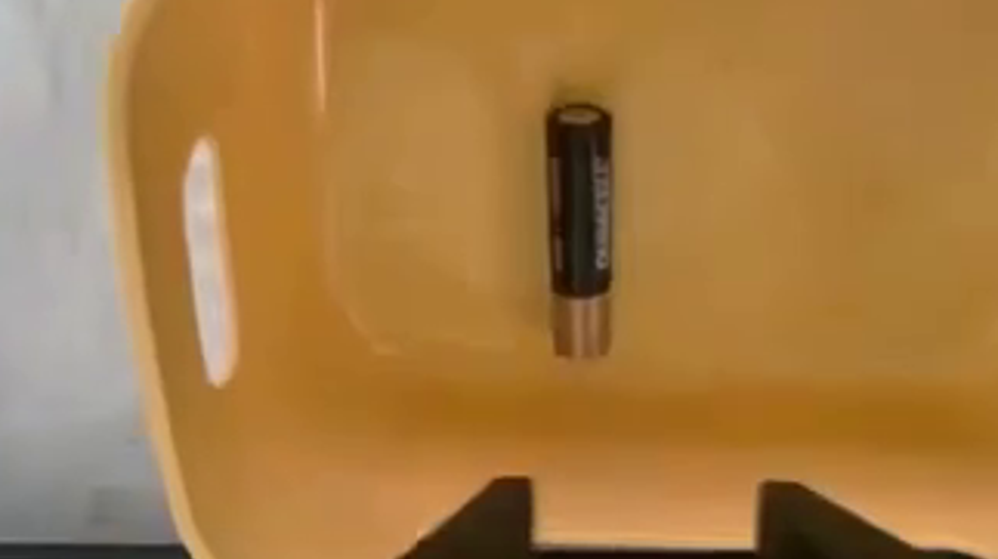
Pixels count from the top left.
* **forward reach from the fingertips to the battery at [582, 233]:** 6.8 cm.
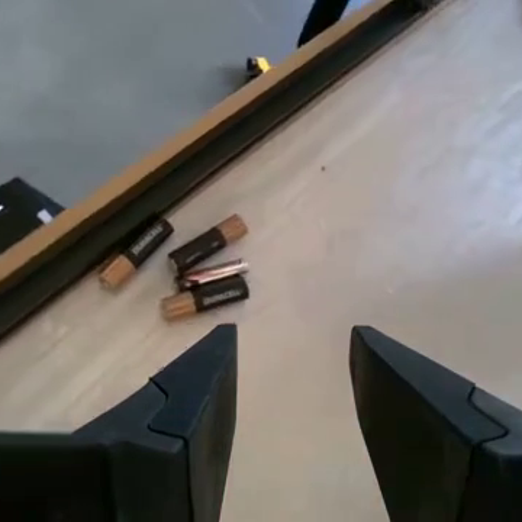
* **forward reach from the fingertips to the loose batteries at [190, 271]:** 15.0 cm.
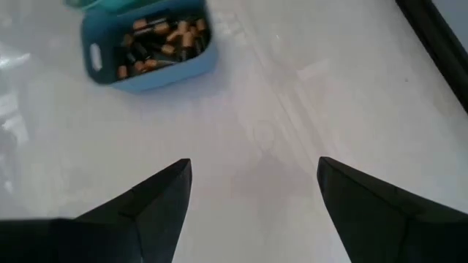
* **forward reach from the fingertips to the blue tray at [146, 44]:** 24.3 cm.
